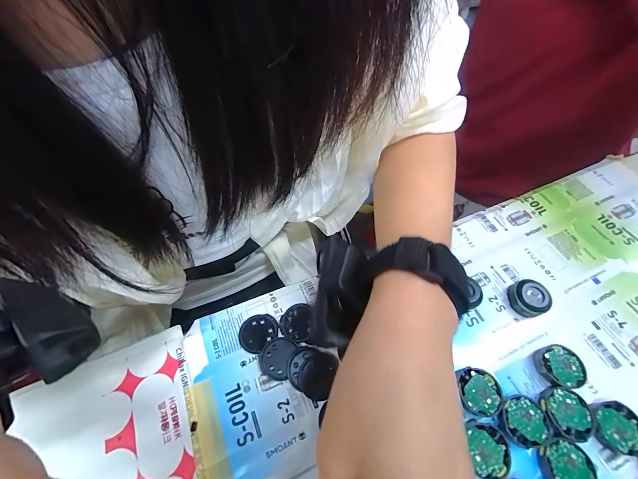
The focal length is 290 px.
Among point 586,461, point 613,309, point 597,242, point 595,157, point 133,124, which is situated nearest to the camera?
point 133,124

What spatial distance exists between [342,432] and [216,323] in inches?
5.76

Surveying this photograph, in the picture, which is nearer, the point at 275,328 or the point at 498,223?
the point at 275,328

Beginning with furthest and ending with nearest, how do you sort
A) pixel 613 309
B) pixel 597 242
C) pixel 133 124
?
pixel 597 242 → pixel 613 309 → pixel 133 124

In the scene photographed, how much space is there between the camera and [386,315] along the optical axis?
0.441ft

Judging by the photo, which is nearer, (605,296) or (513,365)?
(513,365)

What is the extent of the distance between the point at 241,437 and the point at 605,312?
0.307 metres

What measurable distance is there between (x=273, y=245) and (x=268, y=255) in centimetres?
1.0

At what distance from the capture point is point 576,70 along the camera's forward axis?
0.351 meters

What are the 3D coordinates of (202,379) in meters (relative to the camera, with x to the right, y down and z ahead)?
(-0.084, 0.101, 0.205)

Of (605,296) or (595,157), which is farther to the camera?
(595,157)

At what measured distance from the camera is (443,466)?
103 millimetres

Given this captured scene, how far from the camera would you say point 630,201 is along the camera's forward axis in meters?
0.304

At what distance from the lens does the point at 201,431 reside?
190mm

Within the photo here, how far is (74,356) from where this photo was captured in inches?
5.91

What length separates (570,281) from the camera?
25.6cm

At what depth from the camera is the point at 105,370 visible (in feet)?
0.674

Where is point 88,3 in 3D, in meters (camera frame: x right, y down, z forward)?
(-0.076, -0.078, 0.095)

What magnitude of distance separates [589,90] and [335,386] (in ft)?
1.491

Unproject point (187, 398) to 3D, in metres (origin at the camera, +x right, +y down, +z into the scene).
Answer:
(-0.092, 0.111, 0.201)

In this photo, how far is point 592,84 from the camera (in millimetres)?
338

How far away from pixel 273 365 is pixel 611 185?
0.403 meters

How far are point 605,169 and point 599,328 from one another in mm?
199
